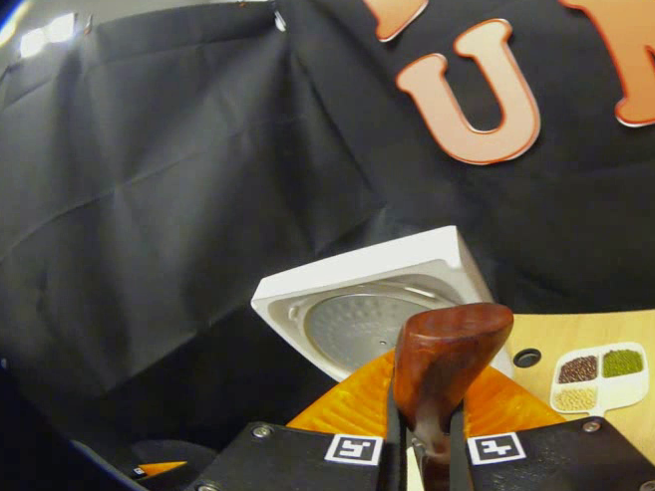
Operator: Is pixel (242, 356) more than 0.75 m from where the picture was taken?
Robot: Yes
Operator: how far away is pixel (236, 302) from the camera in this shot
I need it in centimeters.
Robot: The z-distance from the camera to pixel (236, 302) is 93 cm.
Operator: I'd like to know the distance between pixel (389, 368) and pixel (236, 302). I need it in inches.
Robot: Measured point to point, pixel (389, 368) and pixel (236, 302) are 34 in apart.
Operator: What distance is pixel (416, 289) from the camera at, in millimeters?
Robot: Pixel (416, 289) sits 241 mm from the camera.
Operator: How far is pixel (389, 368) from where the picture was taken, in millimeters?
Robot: Along the camera's viewing axis, pixel (389, 368) is 126 mm out.
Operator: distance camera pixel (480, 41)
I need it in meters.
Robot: Pixel (480, 41) appears at a camera distance of 0.43 m.
